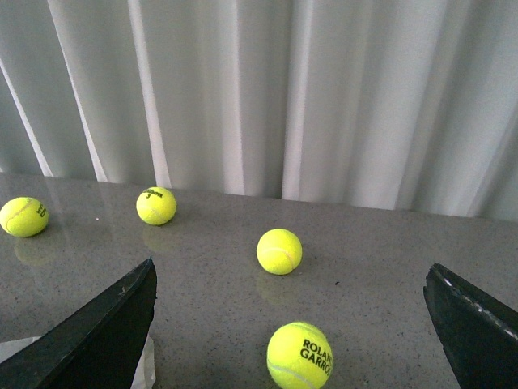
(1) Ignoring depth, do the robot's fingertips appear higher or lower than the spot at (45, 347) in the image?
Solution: higher
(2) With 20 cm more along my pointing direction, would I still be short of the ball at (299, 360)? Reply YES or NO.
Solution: NO
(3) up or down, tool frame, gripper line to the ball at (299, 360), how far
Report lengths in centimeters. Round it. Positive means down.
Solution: 21
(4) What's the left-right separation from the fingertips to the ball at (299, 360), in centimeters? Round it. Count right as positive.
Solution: 3
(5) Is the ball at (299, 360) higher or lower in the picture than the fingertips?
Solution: lower
